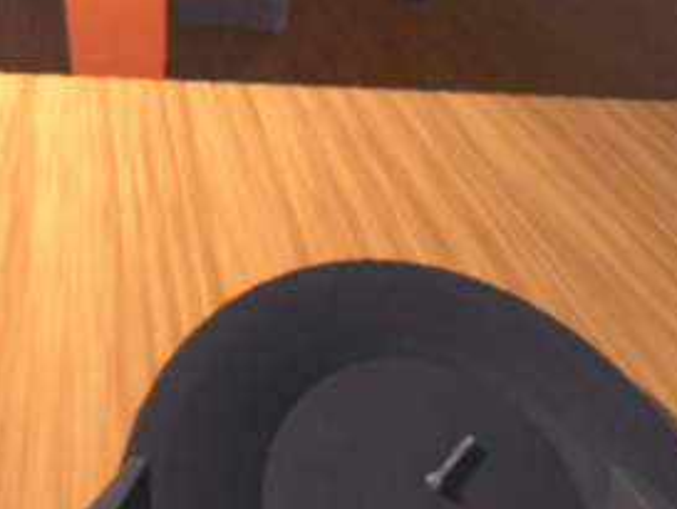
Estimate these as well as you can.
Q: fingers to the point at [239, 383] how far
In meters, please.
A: 0.084
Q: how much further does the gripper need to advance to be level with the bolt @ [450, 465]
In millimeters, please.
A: 66
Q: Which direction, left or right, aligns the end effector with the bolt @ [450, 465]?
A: right
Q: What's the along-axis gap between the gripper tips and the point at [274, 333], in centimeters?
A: 9.1
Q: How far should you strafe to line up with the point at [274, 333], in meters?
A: 0.033 to the left
